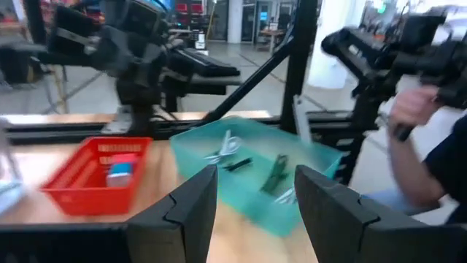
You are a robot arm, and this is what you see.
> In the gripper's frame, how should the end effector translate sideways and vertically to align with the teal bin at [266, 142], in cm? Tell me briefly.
Move the gripper 5.6 centimeters right and 13.9 centimeters down.
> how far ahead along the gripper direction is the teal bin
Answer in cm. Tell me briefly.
Approximately 38.4 centimeters.
